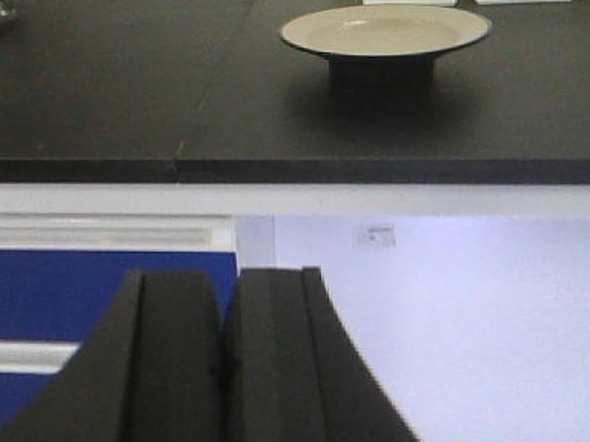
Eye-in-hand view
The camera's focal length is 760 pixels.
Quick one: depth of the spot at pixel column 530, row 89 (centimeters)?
77.1 centimeters.

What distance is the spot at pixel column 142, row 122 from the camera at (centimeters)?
73.3 centimeters.

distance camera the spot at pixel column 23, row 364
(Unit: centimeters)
79.7 centimeters.

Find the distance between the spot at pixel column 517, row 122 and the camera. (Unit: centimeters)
69.9 centimeters.

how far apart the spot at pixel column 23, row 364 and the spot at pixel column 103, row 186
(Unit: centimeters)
24.1 centimeters.

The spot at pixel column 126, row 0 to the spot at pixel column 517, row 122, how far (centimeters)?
78.0 centimeters.

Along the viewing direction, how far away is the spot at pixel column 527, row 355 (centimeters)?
117.4 centimeters.

